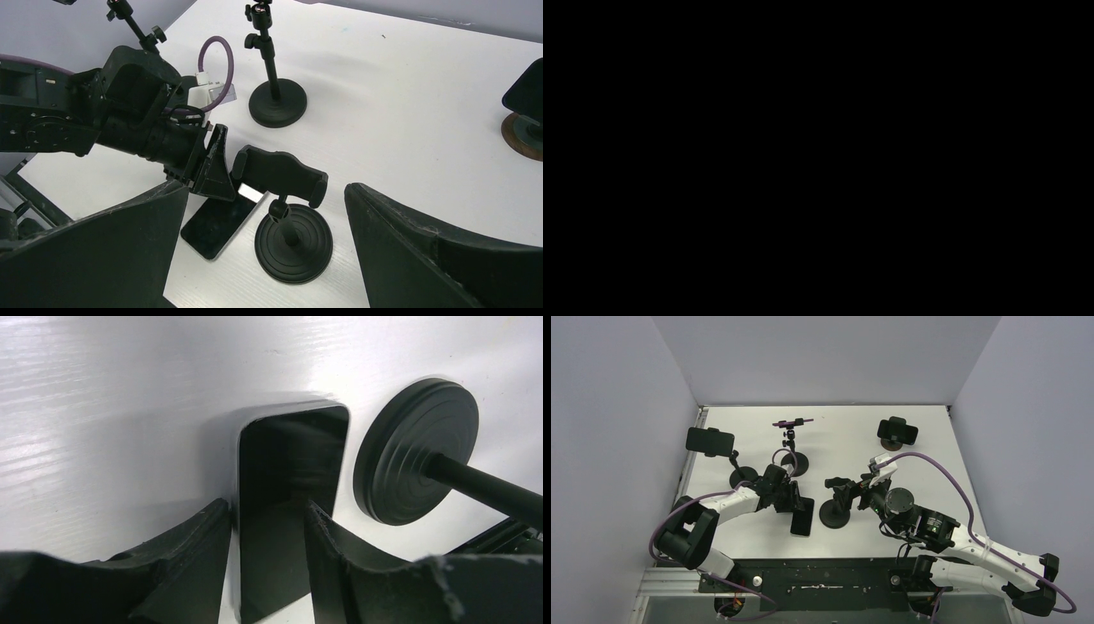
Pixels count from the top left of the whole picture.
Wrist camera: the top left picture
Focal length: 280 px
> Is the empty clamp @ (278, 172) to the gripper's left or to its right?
Right
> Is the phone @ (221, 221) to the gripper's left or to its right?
Left
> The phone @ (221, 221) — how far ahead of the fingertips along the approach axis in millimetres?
112 mm
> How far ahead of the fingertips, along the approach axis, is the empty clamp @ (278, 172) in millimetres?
54 mm
